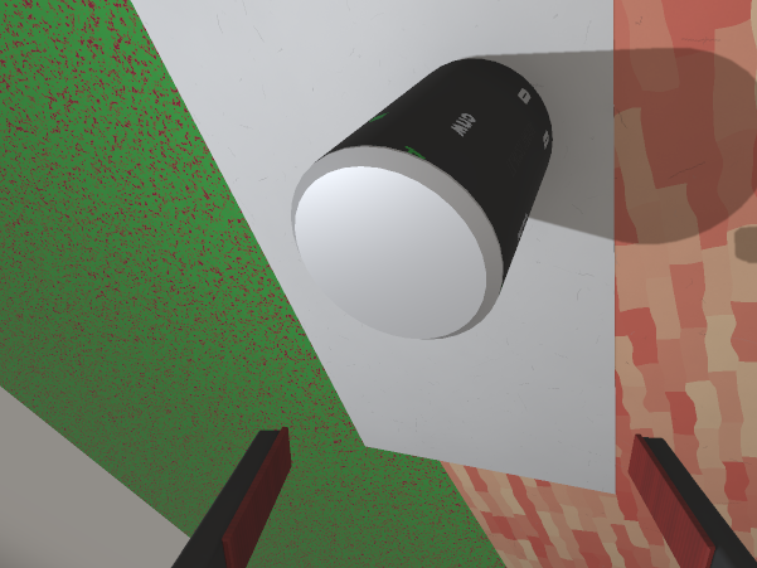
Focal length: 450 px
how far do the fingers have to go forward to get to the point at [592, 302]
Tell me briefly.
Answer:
It's 5.6 in.
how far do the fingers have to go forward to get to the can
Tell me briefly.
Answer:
It's 0.9 in.
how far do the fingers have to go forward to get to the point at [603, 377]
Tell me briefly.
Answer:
It's 6.2 in.
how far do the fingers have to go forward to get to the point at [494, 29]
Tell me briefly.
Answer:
It's 4.5 in.
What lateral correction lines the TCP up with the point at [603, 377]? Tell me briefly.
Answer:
Around 4.0 in right.
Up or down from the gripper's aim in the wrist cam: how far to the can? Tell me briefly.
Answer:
Go 2.5 in up.
